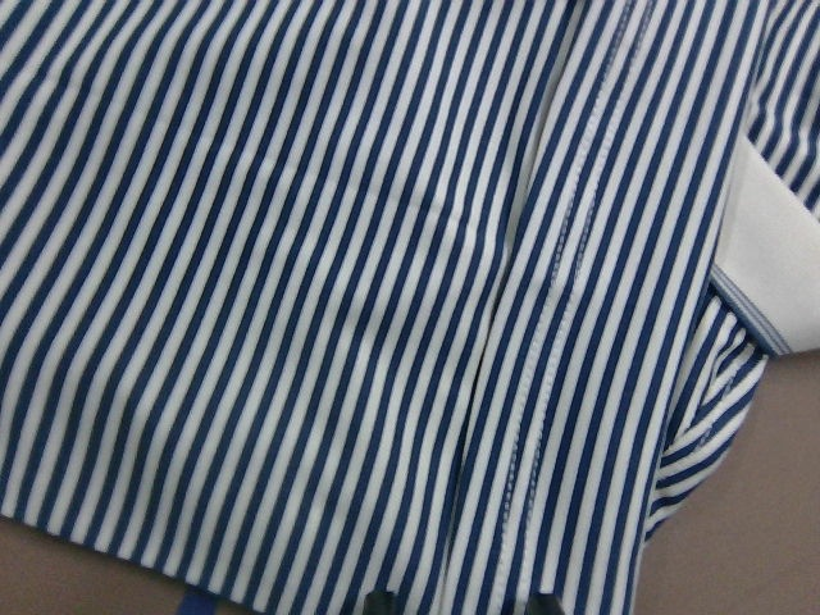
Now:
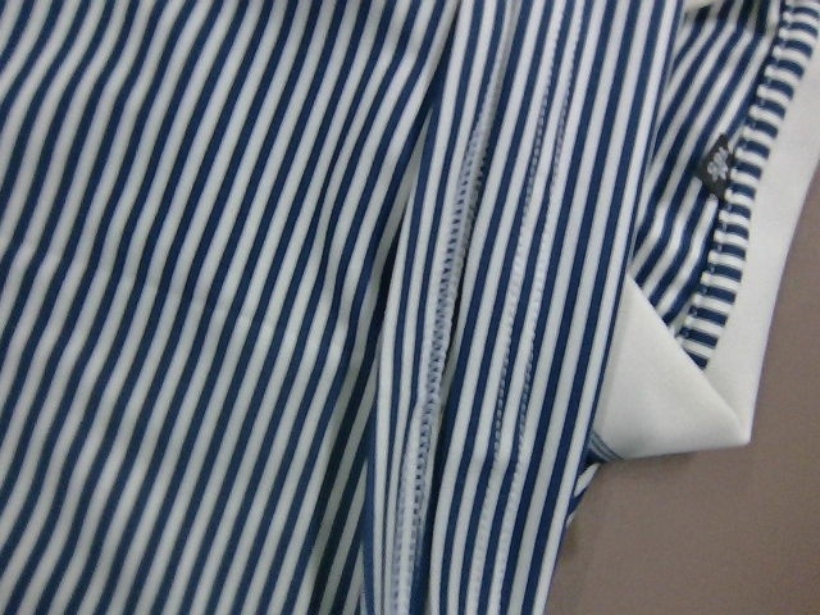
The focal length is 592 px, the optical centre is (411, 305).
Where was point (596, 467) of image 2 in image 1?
[765, 360]
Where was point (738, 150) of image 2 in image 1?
out of view
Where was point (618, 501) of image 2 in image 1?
[786, 396]
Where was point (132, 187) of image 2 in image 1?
[358, 108]
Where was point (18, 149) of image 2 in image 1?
[265, 75]
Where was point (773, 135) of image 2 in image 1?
out of view
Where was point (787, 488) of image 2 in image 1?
out of view
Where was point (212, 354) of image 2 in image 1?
[429, 250]
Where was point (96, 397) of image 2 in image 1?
[331, 287]
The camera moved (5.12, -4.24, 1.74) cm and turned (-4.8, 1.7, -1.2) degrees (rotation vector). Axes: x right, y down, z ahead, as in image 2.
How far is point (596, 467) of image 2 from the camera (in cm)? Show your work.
Same point in image 1: (765, 360)
Lens distortion: small
Corrected for the turn = (765, 360) rotated by (4.8, -1.7, 1.2) degrees = (739, 317)
Disparity in y = 317 - 467 = -150 px
Pixels from centre = 317 - 305 = 12 px
Depth = (focal length · move down - pixels from centre · move ahead) / disparity = (592 · (-4.24) - 12 · 1.74) / (-150) = (-2510.08 - 20.88) / (-150) = -2530.96 / (-150) = 16.9 cm
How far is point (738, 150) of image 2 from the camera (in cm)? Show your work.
Same point in image 1: out of view, so can't triangulate
Depth by eye ≈ 17.4 cm
